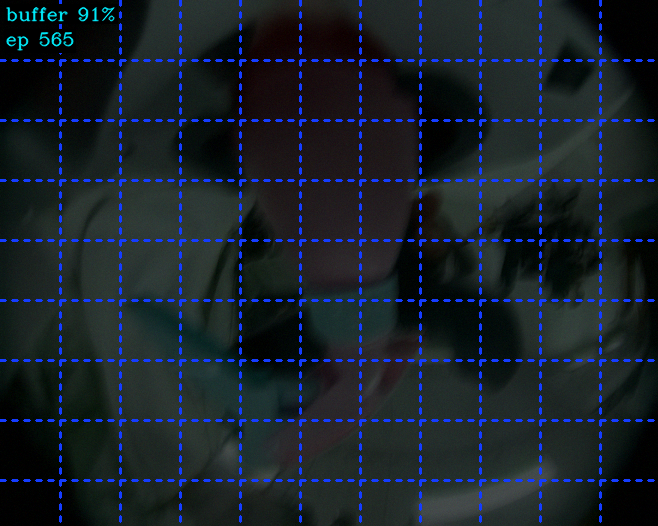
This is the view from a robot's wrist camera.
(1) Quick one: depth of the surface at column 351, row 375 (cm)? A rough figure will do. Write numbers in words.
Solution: Six centimetres.
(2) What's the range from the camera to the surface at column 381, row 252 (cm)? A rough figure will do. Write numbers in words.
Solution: Six centimetres.
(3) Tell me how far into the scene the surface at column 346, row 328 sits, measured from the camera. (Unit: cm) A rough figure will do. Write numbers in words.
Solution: Six centimetres.
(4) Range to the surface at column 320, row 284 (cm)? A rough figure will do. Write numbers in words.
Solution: Six centimetres.
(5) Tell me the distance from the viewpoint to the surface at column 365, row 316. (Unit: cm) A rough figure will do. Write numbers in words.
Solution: Six centimetres.
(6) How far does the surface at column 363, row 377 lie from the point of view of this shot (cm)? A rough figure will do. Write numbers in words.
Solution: Six centimetres.
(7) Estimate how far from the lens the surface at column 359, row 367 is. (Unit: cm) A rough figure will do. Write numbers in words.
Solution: Six centimetres.
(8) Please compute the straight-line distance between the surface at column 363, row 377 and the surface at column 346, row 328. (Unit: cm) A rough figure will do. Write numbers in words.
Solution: Three centimetres.
